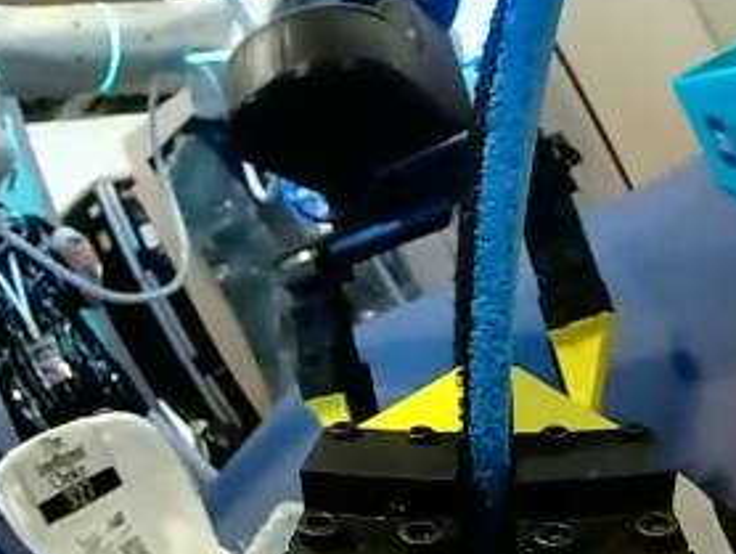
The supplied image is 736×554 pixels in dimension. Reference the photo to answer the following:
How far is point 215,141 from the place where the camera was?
8.383 ft

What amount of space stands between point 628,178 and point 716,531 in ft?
6.104

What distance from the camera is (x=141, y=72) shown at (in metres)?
0.594

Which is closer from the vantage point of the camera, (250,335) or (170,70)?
(170,70)

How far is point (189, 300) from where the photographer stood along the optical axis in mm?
2853

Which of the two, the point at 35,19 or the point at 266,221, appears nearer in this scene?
the point at 35,19

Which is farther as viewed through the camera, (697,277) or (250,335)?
(250,335)

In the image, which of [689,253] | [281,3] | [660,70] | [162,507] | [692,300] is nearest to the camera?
[162,507]

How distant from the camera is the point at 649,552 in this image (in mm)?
64

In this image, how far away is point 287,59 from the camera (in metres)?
0.159

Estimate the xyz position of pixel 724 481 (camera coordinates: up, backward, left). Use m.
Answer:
(-0.102, -0.206, -0.153)

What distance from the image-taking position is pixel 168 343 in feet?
9.161

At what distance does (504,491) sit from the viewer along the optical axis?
3.31 inches

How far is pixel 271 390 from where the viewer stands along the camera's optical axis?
283.9cm

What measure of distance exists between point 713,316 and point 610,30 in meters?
1.694

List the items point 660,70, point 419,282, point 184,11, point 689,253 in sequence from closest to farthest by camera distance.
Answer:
1. point 689,253
2. point 184,11
3. point 660,70
4. point 419,282

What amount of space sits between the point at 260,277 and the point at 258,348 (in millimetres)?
384

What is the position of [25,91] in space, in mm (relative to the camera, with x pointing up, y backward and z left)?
(170, -498, 382)

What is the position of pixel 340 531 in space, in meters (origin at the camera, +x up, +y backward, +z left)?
(-0.037, -0.075, 0.006)

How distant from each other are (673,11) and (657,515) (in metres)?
2.146

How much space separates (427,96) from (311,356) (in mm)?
117

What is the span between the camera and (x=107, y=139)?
3.247 m

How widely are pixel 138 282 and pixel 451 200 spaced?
2.775 m
